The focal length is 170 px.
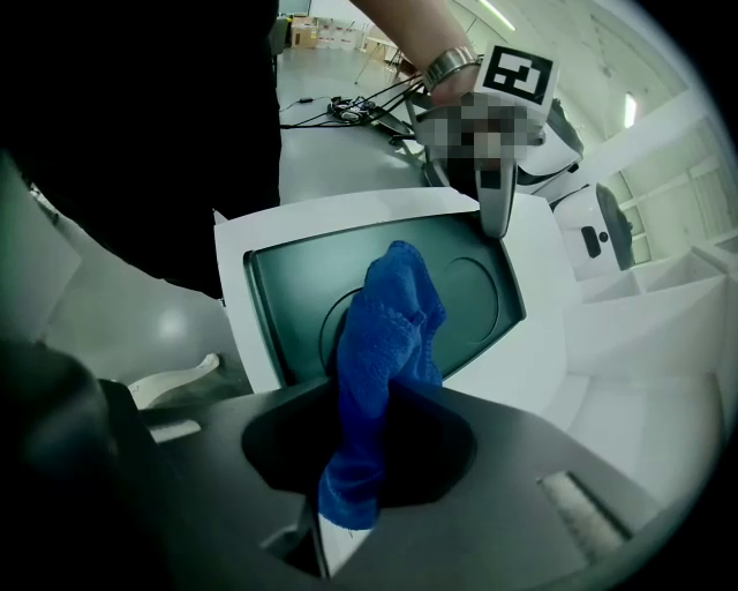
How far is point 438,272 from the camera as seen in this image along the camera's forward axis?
143mm

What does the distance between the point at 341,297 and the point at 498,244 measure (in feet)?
0.60

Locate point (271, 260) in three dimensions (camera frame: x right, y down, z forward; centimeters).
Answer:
(-6.2, -1.9, 10.6)

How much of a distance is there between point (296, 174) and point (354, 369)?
1.36m

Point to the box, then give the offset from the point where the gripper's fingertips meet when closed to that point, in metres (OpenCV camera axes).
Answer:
(288, 290), offset (-0.042, -0.052, -0.001)

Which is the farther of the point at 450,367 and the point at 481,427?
the point at 450,367

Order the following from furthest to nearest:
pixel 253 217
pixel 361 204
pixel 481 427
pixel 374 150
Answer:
pixel 374 150 > pixel 361 204 > pixel 253 217 > pixel 481 427

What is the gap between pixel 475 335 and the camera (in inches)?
5.56

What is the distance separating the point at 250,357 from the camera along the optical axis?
0.489 feet

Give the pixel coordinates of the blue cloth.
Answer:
(385,335)

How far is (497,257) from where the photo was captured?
0.549 ft

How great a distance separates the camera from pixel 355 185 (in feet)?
3.65

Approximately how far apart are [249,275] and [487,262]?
0.692ft

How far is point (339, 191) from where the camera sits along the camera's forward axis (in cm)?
107.5

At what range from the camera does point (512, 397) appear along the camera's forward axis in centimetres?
22.8

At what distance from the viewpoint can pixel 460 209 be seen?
263mm

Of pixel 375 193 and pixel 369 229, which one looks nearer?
pixel 369 229

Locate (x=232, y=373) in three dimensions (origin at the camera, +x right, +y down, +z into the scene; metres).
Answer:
(-0.672, 0.425, 0.700)

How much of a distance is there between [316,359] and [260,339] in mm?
91
